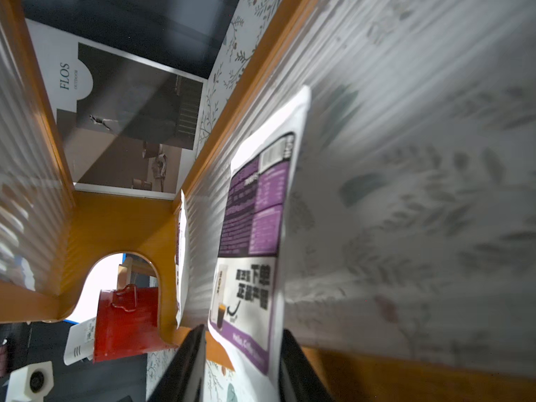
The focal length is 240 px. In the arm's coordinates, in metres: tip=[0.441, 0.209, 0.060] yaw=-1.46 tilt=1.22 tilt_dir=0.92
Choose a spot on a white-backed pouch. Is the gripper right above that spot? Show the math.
White-backed pouch: pixel (245, 319)
Where the gripper would land: (257, 340)
Error right in the image ~ -0.012 m
Error up in the image ~ 0.005 m
Image right, in the arm's axes = (cos(yaw), sin(yaw)) = (cos(-1.46), sin(-1.46)) = (0.111, -0.994)
Image up, in the arm's axes = (-sin(yaw), cos(yaw)) = (0.994, 0.111)
Move = error right * image right + error up * image up = -0.012 * (0.111, -0.994) + 0.005 * (0.994, 0.111) = (0.004, 0.012) m
Goal = tip + move = (0.441, 0.209) + (0.004, 0.012) = (0.445, 0.221) m
Length of the move = sqrt(0.004**2 + 0.012**2) = 0.013 m
Lined up (within 0.02 m)? 0.013 < 0.02, so yes
